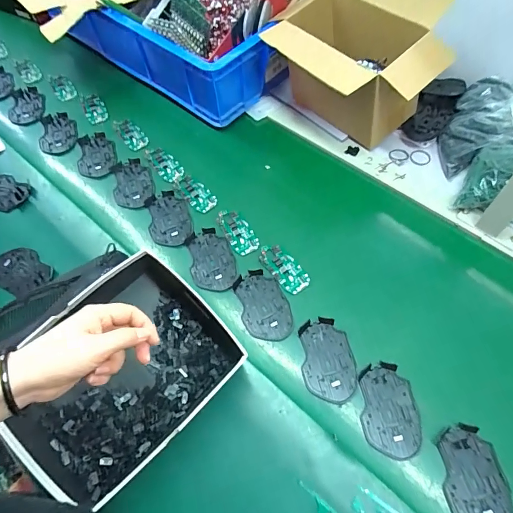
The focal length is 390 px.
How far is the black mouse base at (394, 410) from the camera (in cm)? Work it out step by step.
Endpoints: (374, 365), (402, 460)
Actual span ≈ 13.2 cm
Apparent span = √((402 − 374)² + (460 − 365)²) = 99 px
Depth = focal length × actual span ÷ apparent span = 390 × 13.2 ÷ 99 = 52.0 cm
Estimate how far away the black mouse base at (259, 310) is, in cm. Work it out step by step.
Endpoints: (254, 270), (274, 341)
Actual span ≈ 11.6 cm
Apparent span = √((274 − 254)² + (341 − 270)²) = 74 px
Depth = focal length × actual span ÷ apparent span = 390 × 11.6 ÷ 74 = 61.1 cm
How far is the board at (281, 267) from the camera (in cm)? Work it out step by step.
Endpoints: (264, 246), (302, 290)
Actual span ≈ 9.6 cm
Apparent span = √((302 − 264)² + (290 − 246)²) = 58 px
Depth = focal length × actual span ÷ apparent span = 390 × 9.6 ÷ 58 = 64.6 cm
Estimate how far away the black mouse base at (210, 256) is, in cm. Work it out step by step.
Endpoints: (213, 228), (213, 291)
Actual span ≈ 10.7 cm
Apparent span = 291 − 228 = 63 px
Depth = focal length × actual span ÷ apparent span = 390 × 10.7 ÷ 63 = 66.2 cm
